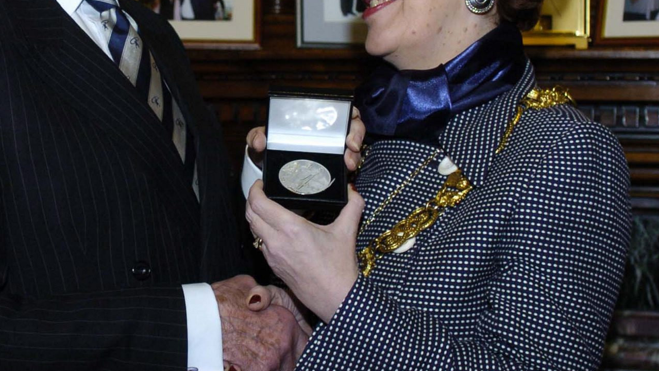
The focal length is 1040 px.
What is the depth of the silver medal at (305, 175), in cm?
148.2
